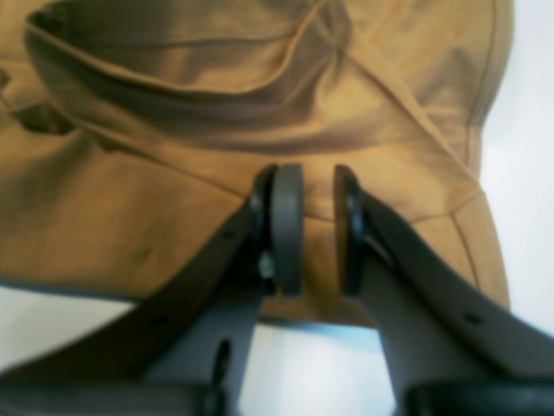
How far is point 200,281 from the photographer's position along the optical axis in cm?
7.0

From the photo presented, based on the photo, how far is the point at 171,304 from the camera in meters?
0.06

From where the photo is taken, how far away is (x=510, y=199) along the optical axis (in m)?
0.17

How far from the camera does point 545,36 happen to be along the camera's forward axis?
0.18m

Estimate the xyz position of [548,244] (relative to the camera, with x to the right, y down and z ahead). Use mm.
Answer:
(157, 21, 165)

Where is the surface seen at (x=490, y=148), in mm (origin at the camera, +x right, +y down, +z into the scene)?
(124, -35, 170)

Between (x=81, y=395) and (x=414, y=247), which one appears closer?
(x=81, y=395)

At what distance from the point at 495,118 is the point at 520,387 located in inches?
7.19

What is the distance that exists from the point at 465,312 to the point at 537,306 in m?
0.16

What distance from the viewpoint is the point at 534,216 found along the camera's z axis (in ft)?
0.55

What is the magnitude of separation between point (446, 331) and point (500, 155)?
16.2 centimetres

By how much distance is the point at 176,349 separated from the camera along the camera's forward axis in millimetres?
54

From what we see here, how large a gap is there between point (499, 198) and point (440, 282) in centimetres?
14.0

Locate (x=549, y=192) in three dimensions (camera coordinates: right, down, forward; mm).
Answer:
(161, -9, 168)

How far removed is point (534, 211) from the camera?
6.56 inches

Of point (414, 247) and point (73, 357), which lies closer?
point (73, 357)

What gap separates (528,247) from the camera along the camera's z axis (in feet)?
0.54

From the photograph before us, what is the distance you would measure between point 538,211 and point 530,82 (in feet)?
0.26

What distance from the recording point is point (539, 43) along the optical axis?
0.18 meters
